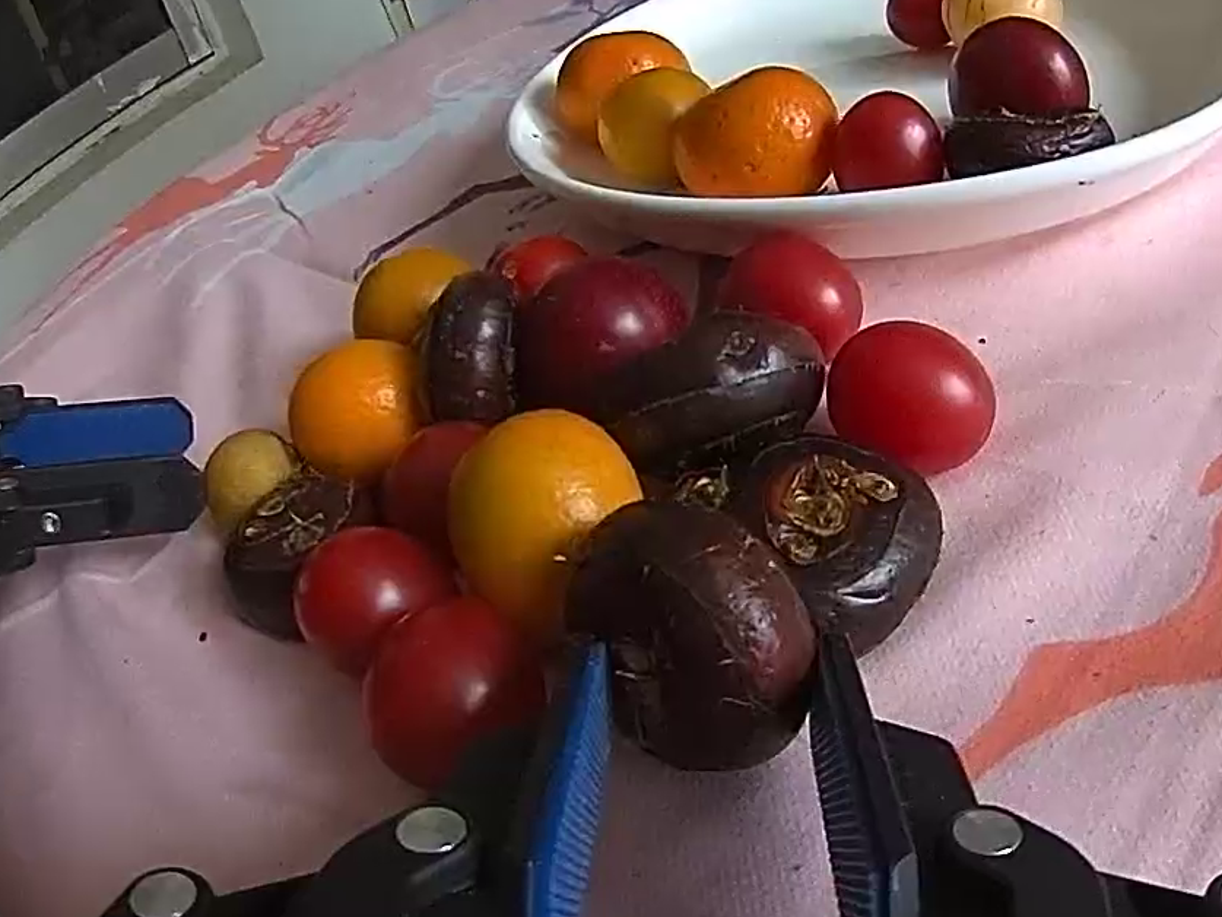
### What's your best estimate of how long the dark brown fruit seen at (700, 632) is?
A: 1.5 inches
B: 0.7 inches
A: 1.5 inches

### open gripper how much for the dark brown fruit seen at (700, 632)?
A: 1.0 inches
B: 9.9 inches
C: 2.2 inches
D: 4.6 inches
A: 1.0 inches

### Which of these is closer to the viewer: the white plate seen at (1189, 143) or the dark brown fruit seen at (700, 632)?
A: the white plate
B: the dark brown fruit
B: the dark brown fruit

